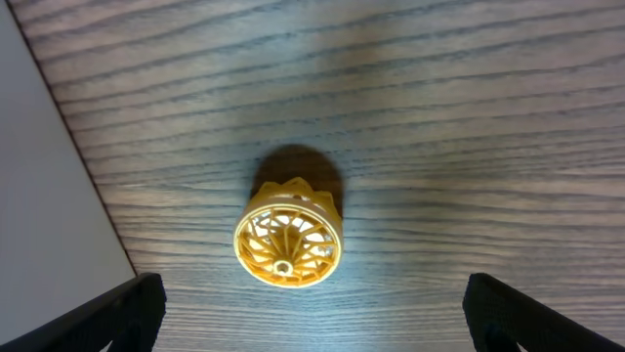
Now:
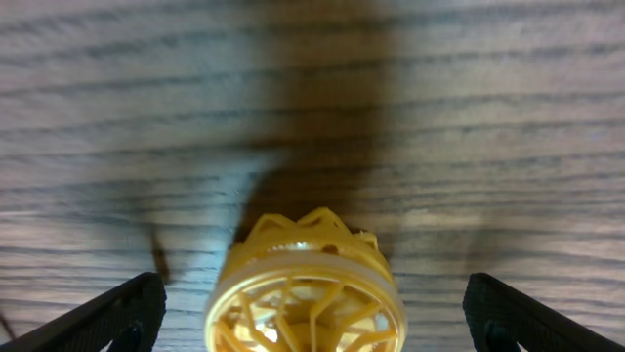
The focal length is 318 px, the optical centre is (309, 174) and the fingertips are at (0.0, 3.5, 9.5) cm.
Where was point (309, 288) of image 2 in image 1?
[284, 216]
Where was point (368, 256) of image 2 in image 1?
[318, 201]
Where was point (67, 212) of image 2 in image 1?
[159, 184]
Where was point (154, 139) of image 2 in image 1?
[203, 142]
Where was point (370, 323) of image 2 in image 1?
[319, 236]
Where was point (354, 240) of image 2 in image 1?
[313, 193]
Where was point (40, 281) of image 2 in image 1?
[145, 225]
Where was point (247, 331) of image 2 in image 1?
[254, 241]
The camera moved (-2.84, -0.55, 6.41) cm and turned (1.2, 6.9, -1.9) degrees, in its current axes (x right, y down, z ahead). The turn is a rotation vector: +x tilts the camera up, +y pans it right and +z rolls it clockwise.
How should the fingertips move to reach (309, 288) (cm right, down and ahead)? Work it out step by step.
Same point in image 1: (284, 216)
Lens distortion: small
Corrected for the turn = (284, 216) rotated by (-1.2, -6.9, 1.9) degrees = (243, 222)
Disparity in x = 243 - 309 = -66 px
Pixels from centre = 243 - 309 = -66 px
Depth = (focal length * move right - pixels from centre * move ahead) / disparity = (318 * (-2.84) - (-66) * 6.41) / (-66) = (-903.12 - (-423.06)) / (-66) = -480.06 / (-66) = 7.3 cm
Right of the camera = (x - centre x) * depth / focal length = (309 - 309) * 7.3 / 318 = 0.0 cm
Down from the camera = (y - centre y) * depth / focal length = (288 - 174) * 7.3 / 318 = 2.6 cm
Offset = (right, down, depth) - fingertips = (0.0, 2.6, 7.3) - (0.0, 3.5, 9.5) = (0.0, -0.9, -2.2) cm
Would the fingertips close on that exact spot? maybe
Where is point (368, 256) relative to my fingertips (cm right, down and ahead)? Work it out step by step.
Same point in image 1: (318, 201)
Lens distortion: small
Corrected for the turn = (318, 201) rotated by (-1.2, -6.9, 1.9) degrees = (279, 207)
Disparity in x = 279 - 368 = -89 px
Pixels from centre = 279 - 309 = -30 px
Depth = (focal length * move right - pixels from centre * move ahead) / disparity = (318 * (-2.84) - (-30) * 6.41) / (-89) = (-903.12 - (-192.3)) / (-89) = -710.82 / (-89) = 8.0 cm
Right of the camera = (x - centre x) * depth / focal length = (368 - 309) * 8.0 / 318 = 1.5 cm
Down from the camera = (y - centre y) * depth / focal length = (256 - 174) * 8.0 / 318 = 2.1 cm
Offset = (right, down, depth) - fingertips = (1.5, 2.1, 8.0) - (0.0, 3.5, 9.5) = (1.5, -1.4, -1.5) cm
Would the fingertips close on that exact spot? no
